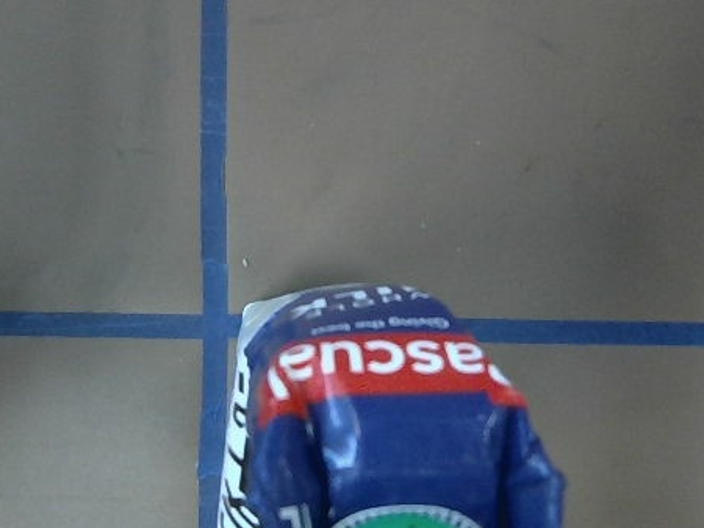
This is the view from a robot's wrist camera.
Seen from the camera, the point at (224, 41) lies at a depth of 279 mm.
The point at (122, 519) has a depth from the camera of 291 mm.
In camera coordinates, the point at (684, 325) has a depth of 304 mm.
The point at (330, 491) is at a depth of 121 mm.
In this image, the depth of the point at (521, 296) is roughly 297 mm.
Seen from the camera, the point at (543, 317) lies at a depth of 299 mm.
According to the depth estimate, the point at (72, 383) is 285 mm from the camera.
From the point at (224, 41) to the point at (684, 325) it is 219 mm.
